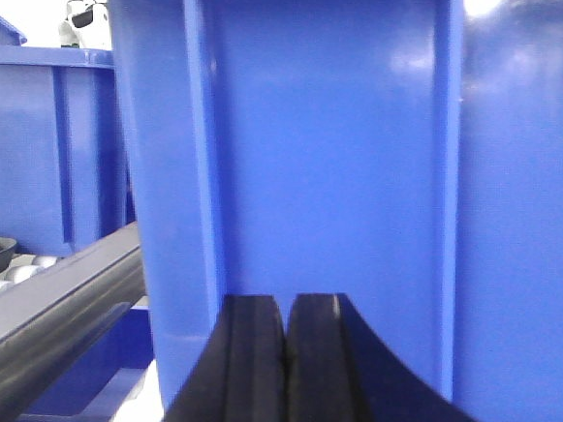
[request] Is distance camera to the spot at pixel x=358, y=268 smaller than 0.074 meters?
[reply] No
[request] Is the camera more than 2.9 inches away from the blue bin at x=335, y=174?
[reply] Yes
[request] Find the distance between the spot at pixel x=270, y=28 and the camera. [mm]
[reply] 138 millimeters.
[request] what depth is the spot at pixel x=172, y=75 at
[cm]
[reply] I'd estimate 14.4 centimeters.
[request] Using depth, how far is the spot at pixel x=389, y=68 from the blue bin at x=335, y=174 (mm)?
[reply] Estimated: 35 millimeters.
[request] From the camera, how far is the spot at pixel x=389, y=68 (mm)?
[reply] About 139 millimeters.
